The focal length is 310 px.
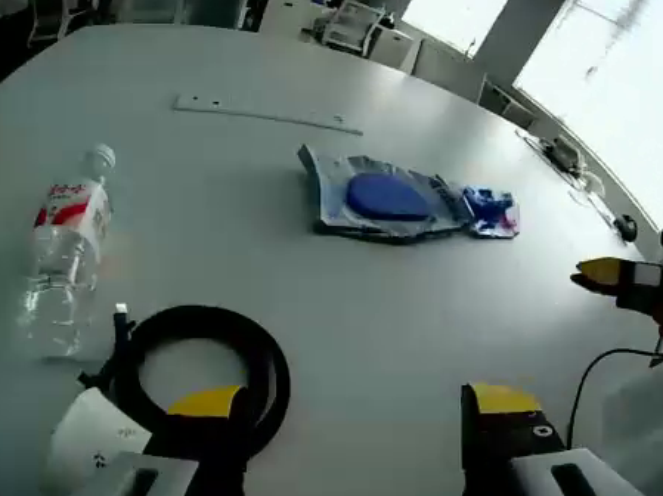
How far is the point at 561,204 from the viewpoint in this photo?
71.8 cm

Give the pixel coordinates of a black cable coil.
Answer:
(200, 372)

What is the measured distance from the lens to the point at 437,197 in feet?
1.283

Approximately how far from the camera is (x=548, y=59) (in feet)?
5.808

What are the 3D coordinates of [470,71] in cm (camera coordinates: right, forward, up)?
(67.6, 126.9, 89.0)

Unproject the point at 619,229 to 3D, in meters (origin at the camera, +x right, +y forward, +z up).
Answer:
(1.295, 0.960, 0.091)

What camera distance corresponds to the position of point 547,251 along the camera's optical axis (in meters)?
0.459

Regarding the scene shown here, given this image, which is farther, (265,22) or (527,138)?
(265,22)

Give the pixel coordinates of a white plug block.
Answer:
(95,440)

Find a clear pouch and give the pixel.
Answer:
[375, 197]

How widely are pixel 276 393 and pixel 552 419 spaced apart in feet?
0.921

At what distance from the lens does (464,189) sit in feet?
1.288

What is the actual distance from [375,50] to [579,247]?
3023mm

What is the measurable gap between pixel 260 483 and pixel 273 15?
10.415 ft

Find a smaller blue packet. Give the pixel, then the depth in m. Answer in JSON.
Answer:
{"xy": [490, 211], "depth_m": 0.423}

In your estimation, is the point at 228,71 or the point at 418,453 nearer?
the point at 418,453

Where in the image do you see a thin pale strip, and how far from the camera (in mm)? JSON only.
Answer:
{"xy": [269, 115], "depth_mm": 410}

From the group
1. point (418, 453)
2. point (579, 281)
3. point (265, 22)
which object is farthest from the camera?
point (265, 22)

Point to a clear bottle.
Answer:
(68, 248)

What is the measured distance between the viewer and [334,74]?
0.662m

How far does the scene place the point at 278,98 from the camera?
1.510ft

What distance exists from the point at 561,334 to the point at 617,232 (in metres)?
1.140

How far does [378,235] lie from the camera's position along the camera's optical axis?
0.308m
